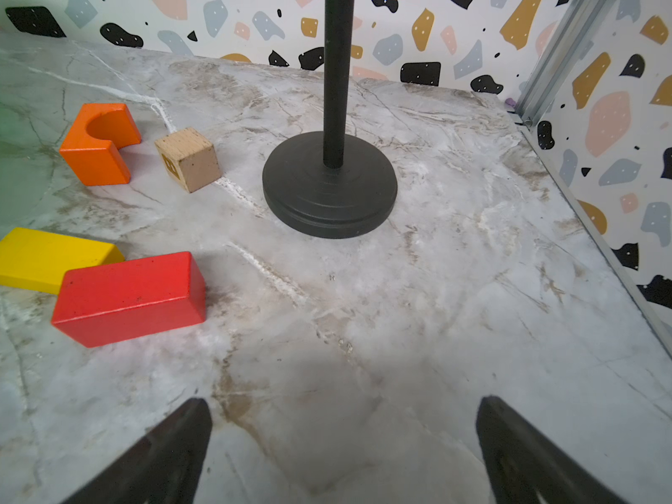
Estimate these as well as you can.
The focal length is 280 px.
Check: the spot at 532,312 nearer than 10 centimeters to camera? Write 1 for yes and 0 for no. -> 0
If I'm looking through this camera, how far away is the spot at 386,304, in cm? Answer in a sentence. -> The spot at 386,304 is at a depth of 18.2 centimeters.
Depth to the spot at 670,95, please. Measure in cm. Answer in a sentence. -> In camera coordinates, the spot at 670,95 has a depth of 25.1 centimeters.
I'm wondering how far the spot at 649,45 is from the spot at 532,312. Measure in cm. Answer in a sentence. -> The estimated distance from the spot at 649,45 to the spot at 532,312 is 30.4 centimeters.
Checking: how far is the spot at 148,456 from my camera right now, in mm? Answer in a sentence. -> The spot at 148,456 is at a depth of 69 millimeters.
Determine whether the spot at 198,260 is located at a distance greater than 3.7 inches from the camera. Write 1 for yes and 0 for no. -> 1
